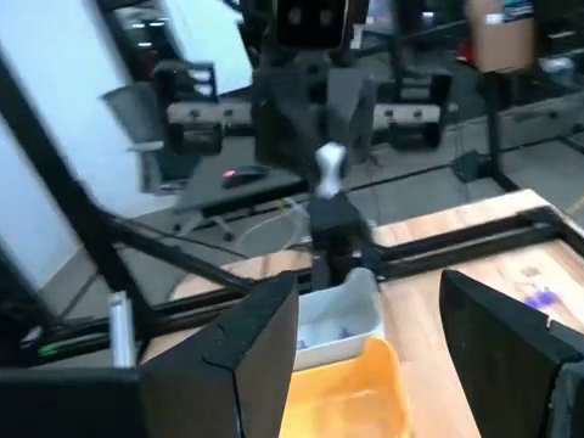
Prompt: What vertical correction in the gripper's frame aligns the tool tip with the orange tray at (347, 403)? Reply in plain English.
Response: Move the gripper 32.6 centimeters down.

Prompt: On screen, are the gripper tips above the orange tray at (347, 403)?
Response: Yes.

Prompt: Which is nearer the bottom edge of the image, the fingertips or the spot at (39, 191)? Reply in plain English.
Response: The fingertips are closer to the bottom edge than the spot at (39, 191).

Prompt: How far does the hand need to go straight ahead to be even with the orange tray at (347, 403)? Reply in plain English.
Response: The orange tray at (347, 403) is 27.5 centimeters ahead.

